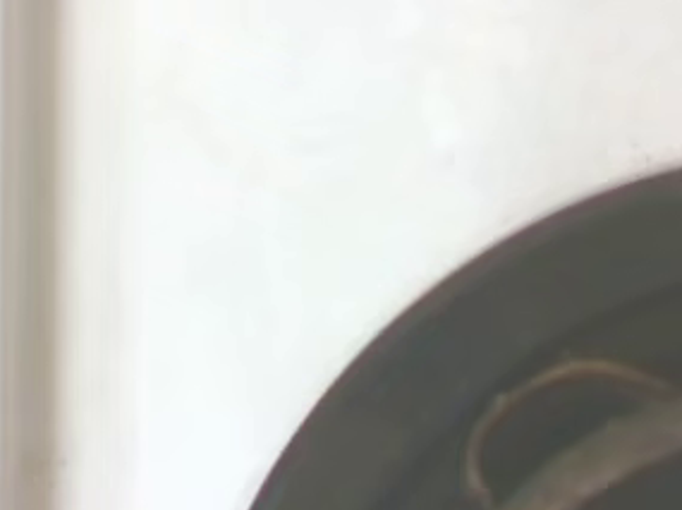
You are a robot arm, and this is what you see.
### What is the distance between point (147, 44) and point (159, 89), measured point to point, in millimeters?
That's roughly 7mm.

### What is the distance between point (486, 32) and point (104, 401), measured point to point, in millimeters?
That's roughly 78mm.

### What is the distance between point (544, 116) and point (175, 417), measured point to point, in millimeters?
That's roughly 70mm.

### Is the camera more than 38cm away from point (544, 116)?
no

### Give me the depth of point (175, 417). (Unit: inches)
Estimated at 8.2in.

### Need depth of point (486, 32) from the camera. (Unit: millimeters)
That's 211mm.

